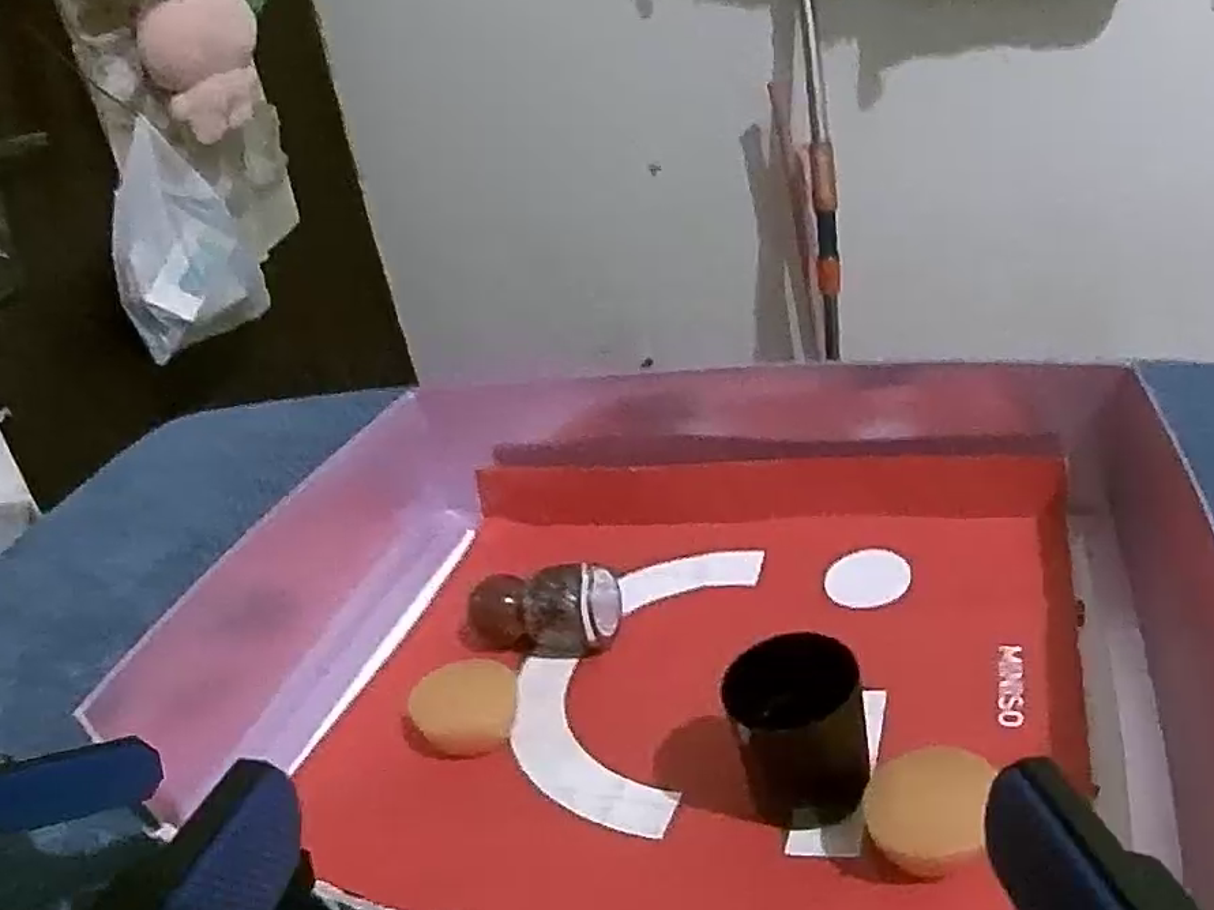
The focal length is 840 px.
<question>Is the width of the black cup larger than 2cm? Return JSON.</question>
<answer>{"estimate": true}</answer>
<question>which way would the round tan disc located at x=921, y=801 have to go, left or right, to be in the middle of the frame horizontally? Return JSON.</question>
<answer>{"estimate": "left"}</answer>
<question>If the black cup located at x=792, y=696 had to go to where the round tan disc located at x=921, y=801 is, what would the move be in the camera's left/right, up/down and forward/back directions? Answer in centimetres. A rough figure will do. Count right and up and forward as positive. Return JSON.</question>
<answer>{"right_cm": 3, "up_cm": -2, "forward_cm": -3}</answer>
